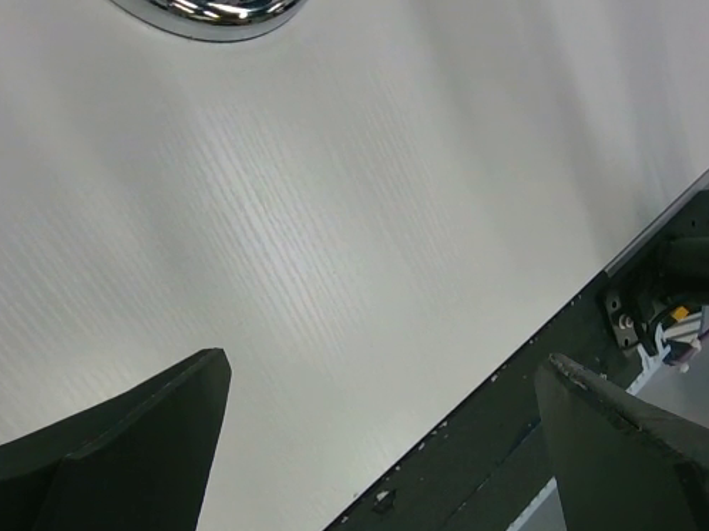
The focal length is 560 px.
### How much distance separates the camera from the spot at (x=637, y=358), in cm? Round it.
approx. 50 cm

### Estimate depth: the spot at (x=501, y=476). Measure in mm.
approx. 411 mm

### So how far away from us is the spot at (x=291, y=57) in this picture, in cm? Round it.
approx. 31 cm

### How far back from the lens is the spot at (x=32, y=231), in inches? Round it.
approx. 10 in

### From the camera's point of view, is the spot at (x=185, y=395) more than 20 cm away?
no

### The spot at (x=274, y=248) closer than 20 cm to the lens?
no

